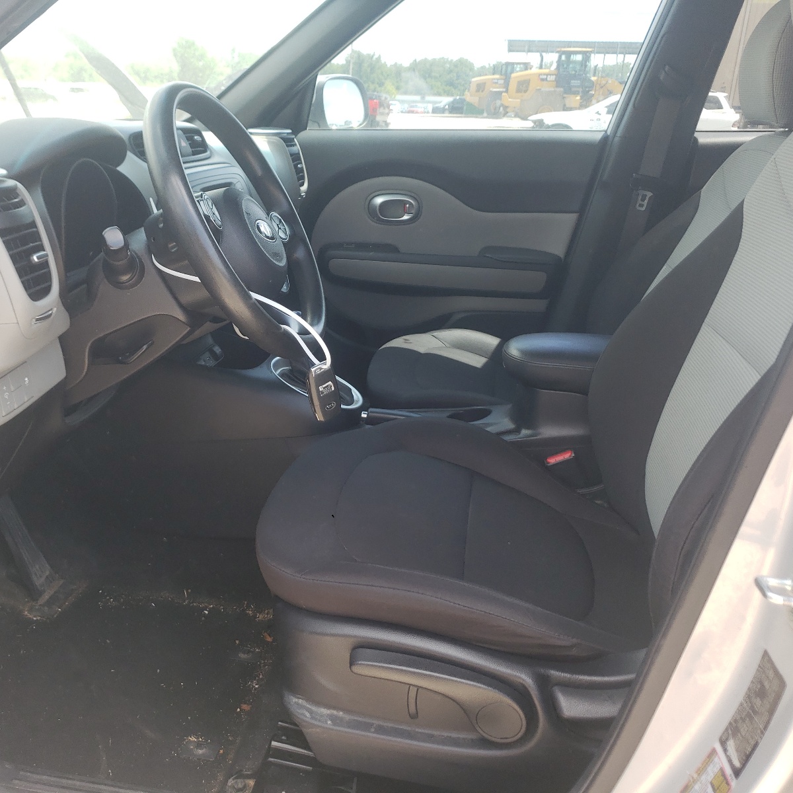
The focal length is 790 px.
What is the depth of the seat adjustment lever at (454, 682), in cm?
86.6
